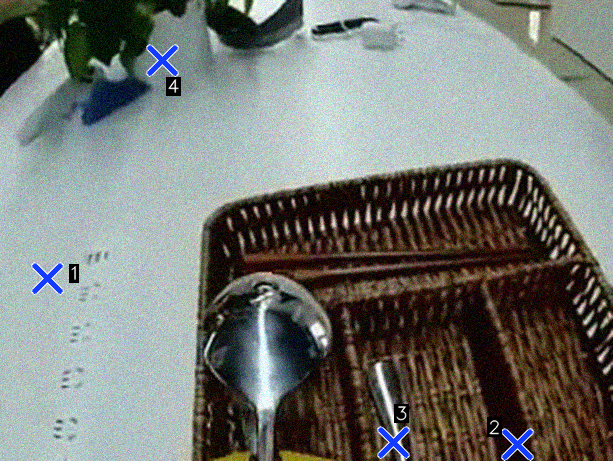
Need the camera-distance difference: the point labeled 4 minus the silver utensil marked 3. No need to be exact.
about 36cm
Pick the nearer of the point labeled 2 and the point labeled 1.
the point labeled 2
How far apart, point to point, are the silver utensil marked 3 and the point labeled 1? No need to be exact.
about 34cm
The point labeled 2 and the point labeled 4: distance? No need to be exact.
about 63cm
